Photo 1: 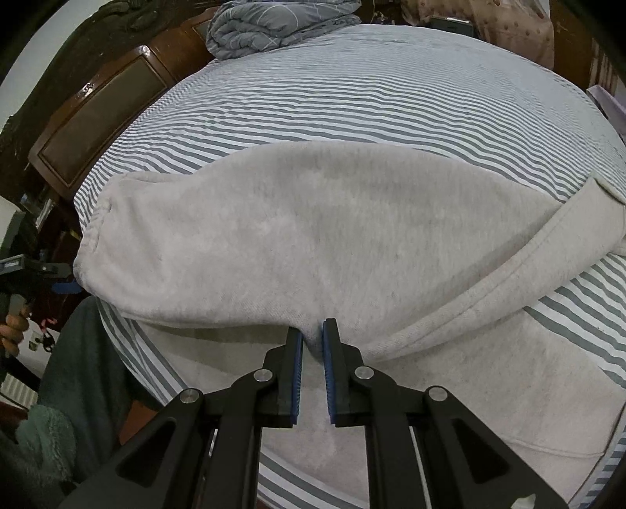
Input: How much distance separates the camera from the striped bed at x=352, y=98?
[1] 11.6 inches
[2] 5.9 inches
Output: 1
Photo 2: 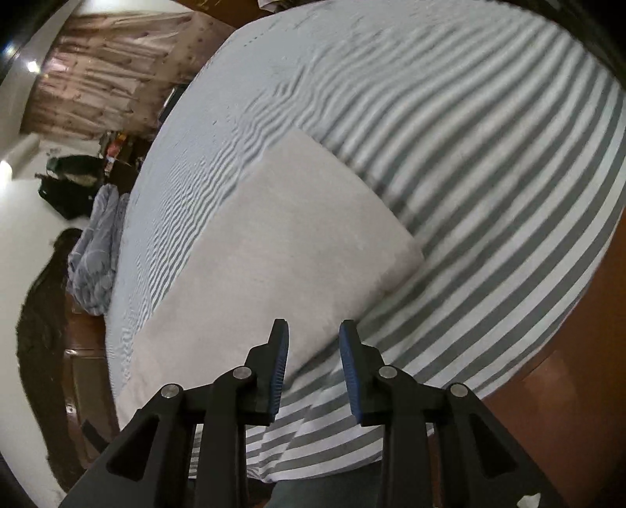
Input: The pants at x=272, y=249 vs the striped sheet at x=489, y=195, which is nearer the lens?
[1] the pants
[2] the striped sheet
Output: 2
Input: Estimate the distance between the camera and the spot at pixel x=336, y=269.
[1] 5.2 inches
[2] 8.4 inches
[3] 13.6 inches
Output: 1
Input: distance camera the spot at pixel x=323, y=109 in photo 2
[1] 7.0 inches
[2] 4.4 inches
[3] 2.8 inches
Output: 1
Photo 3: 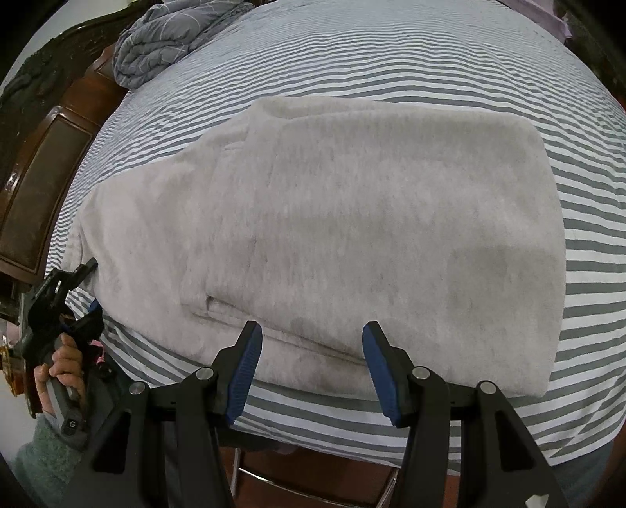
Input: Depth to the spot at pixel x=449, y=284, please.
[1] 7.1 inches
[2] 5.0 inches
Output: 2
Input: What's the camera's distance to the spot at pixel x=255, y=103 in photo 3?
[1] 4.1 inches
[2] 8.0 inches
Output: 2
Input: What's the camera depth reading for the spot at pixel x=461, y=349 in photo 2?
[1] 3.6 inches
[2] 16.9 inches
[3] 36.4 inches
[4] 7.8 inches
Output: 1
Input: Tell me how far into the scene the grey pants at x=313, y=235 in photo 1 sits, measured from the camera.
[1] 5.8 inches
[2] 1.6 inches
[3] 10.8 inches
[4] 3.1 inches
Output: 1
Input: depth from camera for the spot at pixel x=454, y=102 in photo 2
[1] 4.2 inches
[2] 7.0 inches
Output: 1
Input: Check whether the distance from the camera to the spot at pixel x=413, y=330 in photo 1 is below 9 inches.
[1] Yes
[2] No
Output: 1
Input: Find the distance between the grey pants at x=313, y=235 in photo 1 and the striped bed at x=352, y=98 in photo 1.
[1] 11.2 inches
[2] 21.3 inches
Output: 1
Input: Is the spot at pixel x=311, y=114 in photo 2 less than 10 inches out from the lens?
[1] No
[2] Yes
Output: 2
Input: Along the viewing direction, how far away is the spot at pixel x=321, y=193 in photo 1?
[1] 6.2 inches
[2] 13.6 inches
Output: 1
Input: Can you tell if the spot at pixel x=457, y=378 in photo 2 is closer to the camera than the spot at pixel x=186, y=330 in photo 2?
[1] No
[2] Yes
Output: 2
